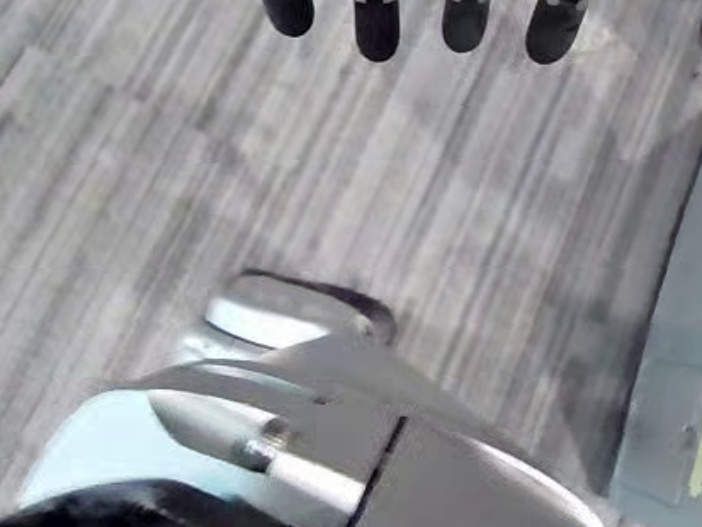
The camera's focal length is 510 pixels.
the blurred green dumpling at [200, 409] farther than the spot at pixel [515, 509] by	No blurred green dumpling in this image
pixel of the floor	[82, 174]
camera-to-spot at pixel [405, 495] distance	116 millimetres
